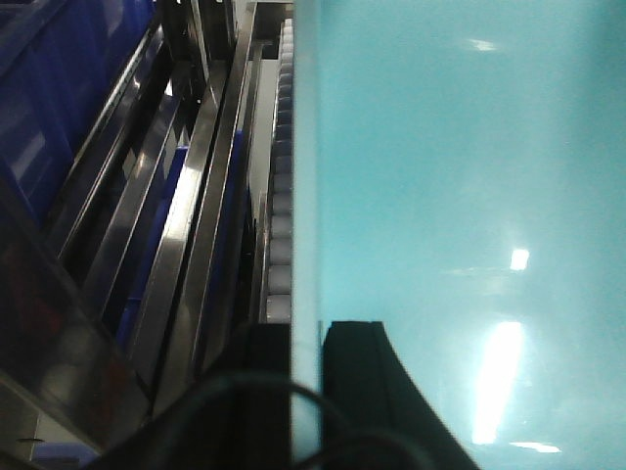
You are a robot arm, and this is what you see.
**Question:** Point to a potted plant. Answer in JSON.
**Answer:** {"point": null}

